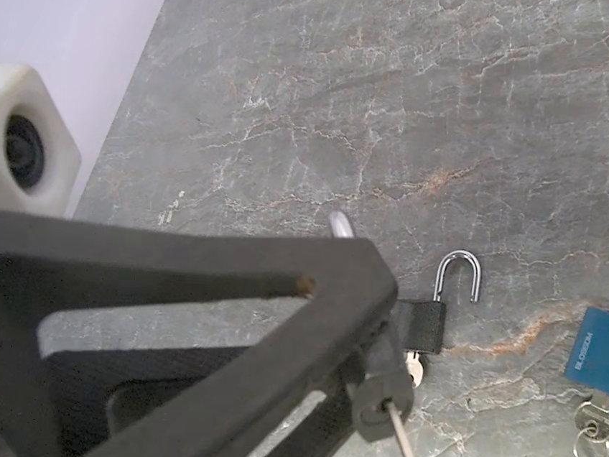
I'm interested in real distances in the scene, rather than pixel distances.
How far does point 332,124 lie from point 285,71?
0.279ft

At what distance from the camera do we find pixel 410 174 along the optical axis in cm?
32.2

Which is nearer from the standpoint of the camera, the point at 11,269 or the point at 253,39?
the point at 11,269

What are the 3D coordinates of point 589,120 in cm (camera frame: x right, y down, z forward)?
(16.0, -6.0, 25.0)

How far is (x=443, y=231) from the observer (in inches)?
11.42

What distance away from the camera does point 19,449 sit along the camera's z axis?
7.6 centimetres

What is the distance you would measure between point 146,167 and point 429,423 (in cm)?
38.2

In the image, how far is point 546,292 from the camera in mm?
234

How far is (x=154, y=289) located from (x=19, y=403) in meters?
0.025

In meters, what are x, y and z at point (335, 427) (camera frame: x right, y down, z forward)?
(0.007, 0.044, 0.113)

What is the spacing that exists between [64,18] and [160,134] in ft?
0.579

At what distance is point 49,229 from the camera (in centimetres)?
9.6

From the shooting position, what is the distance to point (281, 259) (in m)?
0.099

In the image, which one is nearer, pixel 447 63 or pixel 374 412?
pixel 374 412

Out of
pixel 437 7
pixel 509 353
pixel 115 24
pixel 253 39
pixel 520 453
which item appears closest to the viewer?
pixel 520 453

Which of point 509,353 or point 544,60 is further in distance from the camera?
point 544,60

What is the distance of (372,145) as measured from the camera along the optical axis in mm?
354

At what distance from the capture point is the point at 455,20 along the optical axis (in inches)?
13.49

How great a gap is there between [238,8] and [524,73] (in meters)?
0.324

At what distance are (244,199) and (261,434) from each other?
0.349m

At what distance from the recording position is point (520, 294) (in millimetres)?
243

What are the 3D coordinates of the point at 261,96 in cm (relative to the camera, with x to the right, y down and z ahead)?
(-3.0, -10.3, 45.9)

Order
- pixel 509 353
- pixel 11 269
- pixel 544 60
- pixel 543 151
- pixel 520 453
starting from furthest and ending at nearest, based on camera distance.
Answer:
pixel 544 60, pixel 543 151, pixel 509 353, pixel 520 453, pixel 11 269
